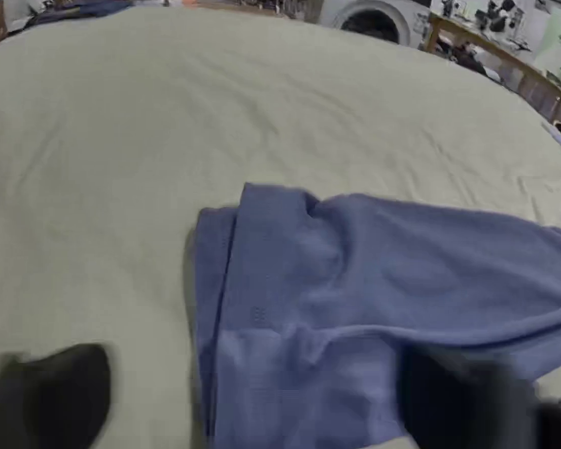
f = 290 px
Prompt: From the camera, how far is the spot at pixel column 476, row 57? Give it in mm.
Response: It's 3185 mm away.

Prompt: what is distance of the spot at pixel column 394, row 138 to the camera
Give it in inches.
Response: Around 12.0 in.

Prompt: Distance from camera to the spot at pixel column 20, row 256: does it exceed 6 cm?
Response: yep

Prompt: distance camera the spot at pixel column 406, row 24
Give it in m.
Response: About 1.210 m.

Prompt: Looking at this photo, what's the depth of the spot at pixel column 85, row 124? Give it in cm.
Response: Its depth is about 22.3 cm.

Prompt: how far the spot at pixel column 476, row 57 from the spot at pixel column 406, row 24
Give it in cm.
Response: Around 329.4 cm, point to point.

